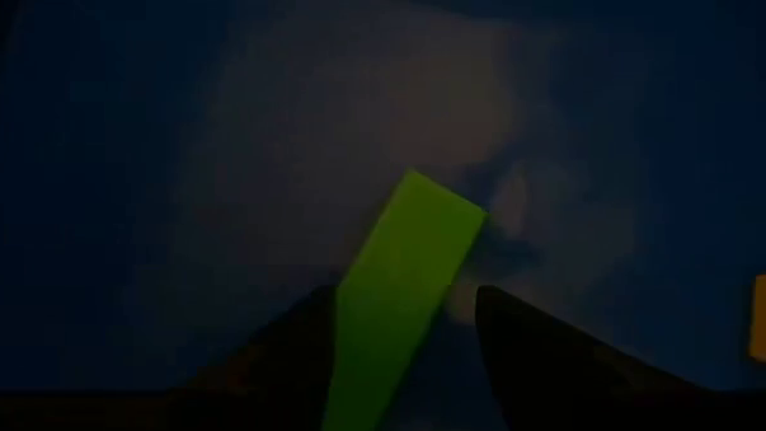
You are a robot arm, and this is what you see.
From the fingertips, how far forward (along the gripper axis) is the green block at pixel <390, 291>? 9 millimeters.
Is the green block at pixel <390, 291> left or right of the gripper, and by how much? Left by 5 millimeters.
